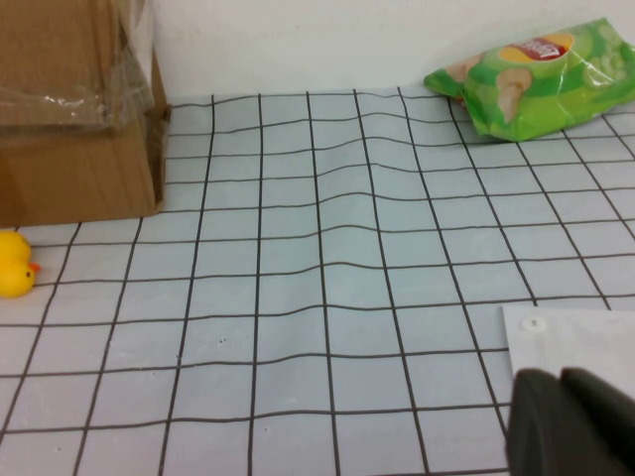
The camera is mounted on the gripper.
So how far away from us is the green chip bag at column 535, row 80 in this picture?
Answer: 22.2 inches
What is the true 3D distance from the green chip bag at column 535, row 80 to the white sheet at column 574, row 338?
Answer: 10.3 inches
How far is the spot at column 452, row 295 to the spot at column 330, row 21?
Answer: 12.7 inches
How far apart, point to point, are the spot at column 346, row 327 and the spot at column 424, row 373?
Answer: 2.5 inches
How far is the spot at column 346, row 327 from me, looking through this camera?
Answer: 16.9 inches
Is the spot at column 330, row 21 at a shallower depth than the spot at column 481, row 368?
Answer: no
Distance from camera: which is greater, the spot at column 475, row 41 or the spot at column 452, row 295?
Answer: the spot at column 475, row 41
